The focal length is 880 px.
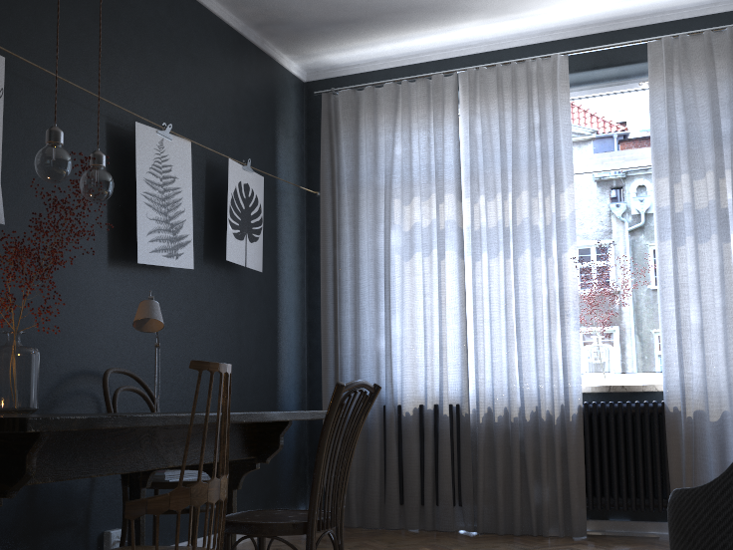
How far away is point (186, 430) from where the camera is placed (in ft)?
8.82

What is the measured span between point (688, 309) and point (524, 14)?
1944 mm

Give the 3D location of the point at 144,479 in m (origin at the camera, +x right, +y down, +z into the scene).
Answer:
(-0.82, 0.76, 3.24)

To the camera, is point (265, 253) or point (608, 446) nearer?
point (608, 446)

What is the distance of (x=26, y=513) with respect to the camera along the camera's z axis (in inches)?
134

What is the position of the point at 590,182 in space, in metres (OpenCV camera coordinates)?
(1.38, -0.57, 5.48)

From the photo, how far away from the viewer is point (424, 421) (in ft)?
17.4

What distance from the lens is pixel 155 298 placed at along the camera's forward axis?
169 inches

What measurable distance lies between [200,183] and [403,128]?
1.45 metres

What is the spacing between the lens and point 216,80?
499cm

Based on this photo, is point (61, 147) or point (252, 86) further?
point (252, 86)

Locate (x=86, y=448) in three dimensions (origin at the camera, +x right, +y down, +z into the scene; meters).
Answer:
(-0.72, 0.45, 2.26)

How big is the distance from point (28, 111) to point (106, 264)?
0.75 m

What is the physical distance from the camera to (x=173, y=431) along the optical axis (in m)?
2.62

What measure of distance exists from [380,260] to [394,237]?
0.17 m

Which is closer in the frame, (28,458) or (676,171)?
(28,458)

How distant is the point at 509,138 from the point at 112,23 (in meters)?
2.38

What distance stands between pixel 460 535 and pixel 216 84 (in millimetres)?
2900

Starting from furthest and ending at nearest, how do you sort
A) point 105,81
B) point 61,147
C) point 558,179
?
point 558,179
point 105,81
point 61,147

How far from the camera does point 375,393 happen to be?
9.27 feet

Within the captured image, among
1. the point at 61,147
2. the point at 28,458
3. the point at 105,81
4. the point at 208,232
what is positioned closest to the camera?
the point at 28,458

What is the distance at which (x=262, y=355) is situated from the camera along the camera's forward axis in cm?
525

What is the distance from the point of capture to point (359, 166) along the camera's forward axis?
5.69 m
